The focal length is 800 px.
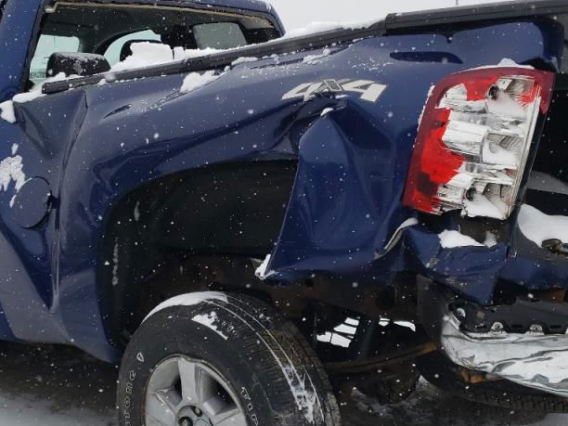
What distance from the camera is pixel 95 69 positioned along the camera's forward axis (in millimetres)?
2878

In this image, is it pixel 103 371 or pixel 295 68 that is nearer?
pixel 295 68

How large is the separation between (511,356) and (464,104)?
23.8 inches

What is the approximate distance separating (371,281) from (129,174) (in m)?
0.87

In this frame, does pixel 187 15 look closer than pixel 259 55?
No

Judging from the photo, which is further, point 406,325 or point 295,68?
point 406,325

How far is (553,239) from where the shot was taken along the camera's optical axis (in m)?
2.23

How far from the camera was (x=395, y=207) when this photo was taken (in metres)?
1.92

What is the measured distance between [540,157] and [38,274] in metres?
2.00

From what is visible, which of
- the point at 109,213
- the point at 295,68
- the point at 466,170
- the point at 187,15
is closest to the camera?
the point at 466,170

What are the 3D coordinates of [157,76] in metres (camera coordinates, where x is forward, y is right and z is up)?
(2.54, -0.40, 0.43)

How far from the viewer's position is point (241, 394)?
86.8 inches

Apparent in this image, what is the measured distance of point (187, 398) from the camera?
7.76 feet

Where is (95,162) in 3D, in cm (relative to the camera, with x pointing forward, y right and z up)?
(257, -61, 16)

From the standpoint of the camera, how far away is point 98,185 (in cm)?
256

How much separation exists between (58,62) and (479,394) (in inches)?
77.8

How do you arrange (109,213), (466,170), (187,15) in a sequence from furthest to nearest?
(187,15)
(109,213)
(466,170)

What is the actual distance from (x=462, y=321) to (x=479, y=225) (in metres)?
0.24

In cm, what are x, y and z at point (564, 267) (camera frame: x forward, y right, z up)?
(220, 76, -15)

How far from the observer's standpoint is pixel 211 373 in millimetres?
2321

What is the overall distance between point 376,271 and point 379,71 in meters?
0.50

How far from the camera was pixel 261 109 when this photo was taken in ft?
7.12

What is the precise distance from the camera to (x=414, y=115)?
1.90m
